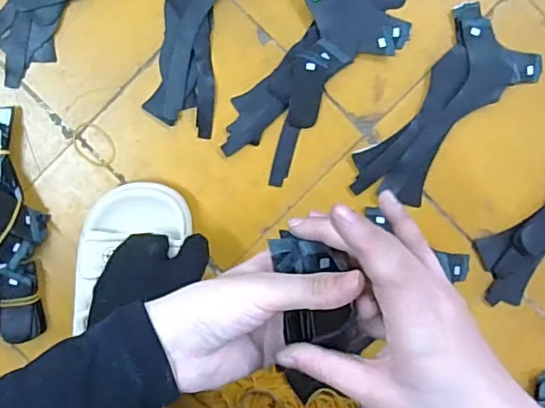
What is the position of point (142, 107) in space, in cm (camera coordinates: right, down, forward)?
(-12.8, -9.5, 52.2)

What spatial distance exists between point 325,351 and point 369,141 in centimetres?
28.4

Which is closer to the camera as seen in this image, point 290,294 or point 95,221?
point 290,294

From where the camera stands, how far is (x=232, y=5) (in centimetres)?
51.0

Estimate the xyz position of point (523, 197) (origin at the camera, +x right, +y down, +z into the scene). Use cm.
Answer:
(24.3, -0.7, 56.2)

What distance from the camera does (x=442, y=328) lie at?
273 mm

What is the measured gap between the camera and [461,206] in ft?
1.85

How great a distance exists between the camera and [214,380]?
0.32 meters

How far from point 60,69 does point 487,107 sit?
417 millimetres

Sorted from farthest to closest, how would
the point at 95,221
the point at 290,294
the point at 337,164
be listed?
the point at 337,164
the point at 95,221
the point at 290,294

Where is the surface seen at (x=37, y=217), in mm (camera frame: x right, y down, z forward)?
(-230, 13, 519)

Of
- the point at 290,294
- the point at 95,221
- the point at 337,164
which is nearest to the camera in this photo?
the point at 290,294

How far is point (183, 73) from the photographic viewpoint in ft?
1.68

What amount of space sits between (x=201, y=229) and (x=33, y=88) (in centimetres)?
21.3

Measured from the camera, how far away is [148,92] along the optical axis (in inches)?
20.43

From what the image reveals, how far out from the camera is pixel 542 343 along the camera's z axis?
586 mm

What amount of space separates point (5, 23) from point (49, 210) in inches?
7.26

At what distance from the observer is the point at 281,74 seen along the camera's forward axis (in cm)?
51.8

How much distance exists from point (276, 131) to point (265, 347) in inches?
9.76

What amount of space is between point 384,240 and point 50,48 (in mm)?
405

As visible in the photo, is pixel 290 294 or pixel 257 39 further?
pixel 257 39

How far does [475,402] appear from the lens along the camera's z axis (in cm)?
28.3

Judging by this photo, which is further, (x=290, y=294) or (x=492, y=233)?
(x=492, y=233)
